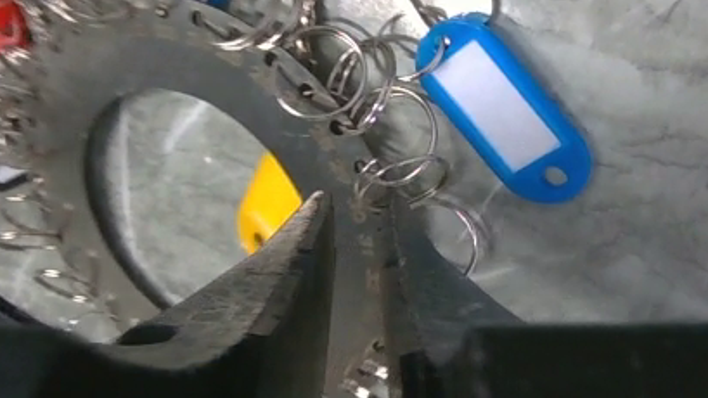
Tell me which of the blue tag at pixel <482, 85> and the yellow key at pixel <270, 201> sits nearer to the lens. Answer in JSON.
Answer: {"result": "blue tag"}
